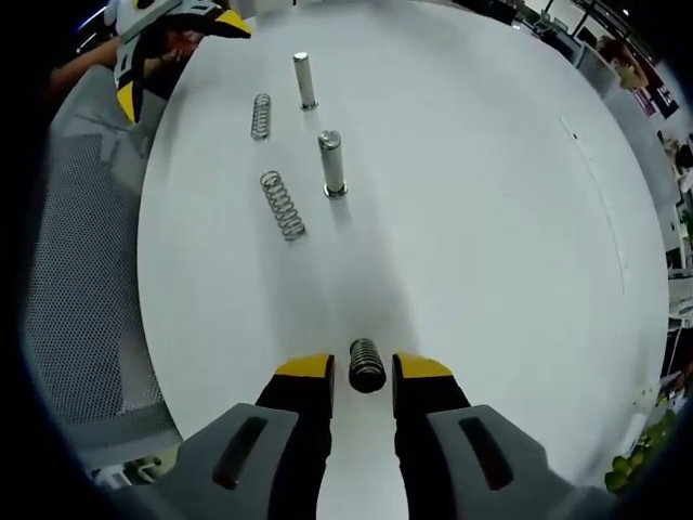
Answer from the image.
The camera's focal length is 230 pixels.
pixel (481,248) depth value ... 0.150 metres.
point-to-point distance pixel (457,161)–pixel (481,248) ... 0.074 metres.
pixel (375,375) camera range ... 0.090 metres.
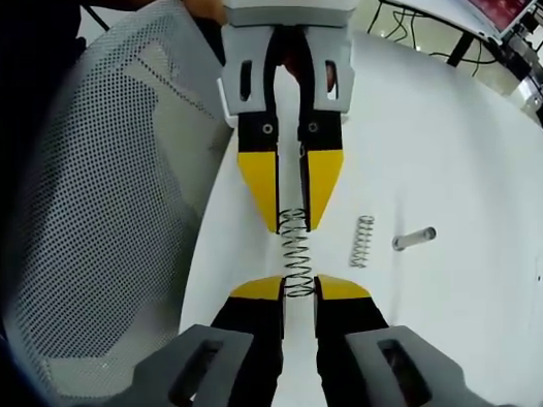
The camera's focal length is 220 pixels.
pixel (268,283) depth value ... 0.105 metres.
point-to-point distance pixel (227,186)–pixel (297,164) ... 0.078 metres.
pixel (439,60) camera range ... 0.309 metres.
